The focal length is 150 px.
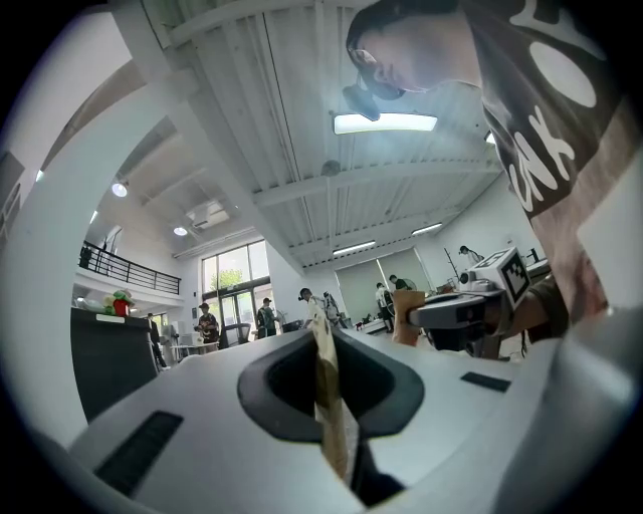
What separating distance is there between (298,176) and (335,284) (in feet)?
13.280

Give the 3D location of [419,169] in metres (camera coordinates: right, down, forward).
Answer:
(1.555, -1.417, 2.016)

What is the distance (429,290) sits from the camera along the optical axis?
16.419 ft

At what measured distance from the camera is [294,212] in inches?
101.50

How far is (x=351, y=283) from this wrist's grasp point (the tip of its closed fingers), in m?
5.467

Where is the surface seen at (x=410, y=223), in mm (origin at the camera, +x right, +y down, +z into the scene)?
(2593, -988, 4107)

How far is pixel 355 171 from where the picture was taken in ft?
6.490

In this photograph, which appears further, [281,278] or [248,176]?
[281,278]

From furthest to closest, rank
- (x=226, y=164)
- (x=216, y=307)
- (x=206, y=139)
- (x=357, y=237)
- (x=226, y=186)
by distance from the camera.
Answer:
(x=216, y=307) > (x=357, y=237) > (x=226, y=186) > (x=226, y=164) > (x=206, y=139)

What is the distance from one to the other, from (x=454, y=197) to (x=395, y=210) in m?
2.136

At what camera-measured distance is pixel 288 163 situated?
5.433 ft

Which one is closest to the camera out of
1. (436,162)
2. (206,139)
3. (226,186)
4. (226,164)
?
(206,139)

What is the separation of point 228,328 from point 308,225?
239.7cm

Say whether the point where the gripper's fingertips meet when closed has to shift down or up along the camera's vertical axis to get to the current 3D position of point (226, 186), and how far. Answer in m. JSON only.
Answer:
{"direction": "up", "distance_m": 0.818}

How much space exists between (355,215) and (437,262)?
4.547 meters

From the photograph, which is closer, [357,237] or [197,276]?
[357,237]

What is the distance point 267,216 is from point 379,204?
2235mm

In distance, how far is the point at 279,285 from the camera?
17.485ft

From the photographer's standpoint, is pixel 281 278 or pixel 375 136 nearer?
pixel 375 136

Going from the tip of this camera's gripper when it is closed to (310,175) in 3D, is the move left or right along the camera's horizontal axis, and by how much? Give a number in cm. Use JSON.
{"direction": "left", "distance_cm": 17.6}

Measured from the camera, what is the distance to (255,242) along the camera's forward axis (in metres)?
6.238

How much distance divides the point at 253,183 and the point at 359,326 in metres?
5.105

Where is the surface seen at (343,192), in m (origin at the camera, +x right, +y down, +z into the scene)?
(0.330, -1.071, 2.401)

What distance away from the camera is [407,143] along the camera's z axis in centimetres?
167.7

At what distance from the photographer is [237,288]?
5599mm

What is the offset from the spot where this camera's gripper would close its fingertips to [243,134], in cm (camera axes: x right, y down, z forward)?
(-79.7, -127.2, 105.0)

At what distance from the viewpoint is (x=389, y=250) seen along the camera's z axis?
5.561m
